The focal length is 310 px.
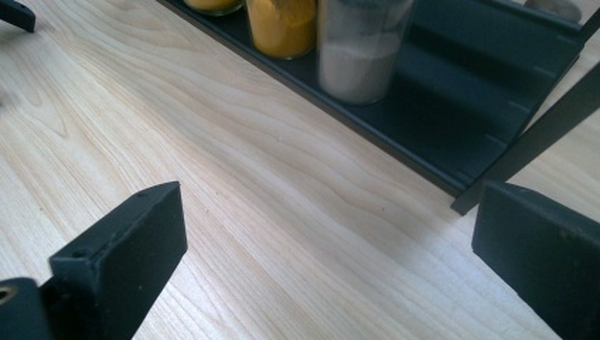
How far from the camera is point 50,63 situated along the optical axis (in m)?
0.290

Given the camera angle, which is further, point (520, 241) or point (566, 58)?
point (566, 58)

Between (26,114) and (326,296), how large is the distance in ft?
0.947

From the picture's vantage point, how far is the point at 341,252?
0.639 feet

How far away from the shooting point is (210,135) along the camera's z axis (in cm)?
24.5

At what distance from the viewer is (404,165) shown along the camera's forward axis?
8.96 inches

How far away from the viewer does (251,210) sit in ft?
0.698

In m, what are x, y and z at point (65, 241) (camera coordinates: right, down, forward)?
(-0.158, 0.047, 0.207)

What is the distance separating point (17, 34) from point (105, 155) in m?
0.196

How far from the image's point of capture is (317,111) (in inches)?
10.02

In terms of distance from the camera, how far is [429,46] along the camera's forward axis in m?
0.278

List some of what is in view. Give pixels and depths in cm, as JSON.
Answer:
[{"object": "orange jar", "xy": [283, 24], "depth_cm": 24.0}, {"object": "pale jar", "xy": [358, 48], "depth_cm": 19.9}]

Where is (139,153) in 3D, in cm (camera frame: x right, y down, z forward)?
(-12.5, -1.4, 23.9)

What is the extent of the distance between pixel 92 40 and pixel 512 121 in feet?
1.277

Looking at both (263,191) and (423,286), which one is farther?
(263,191)

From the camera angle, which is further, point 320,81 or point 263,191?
point 320,81

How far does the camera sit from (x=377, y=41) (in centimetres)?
19.4

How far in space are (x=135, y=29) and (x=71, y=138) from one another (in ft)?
0.448
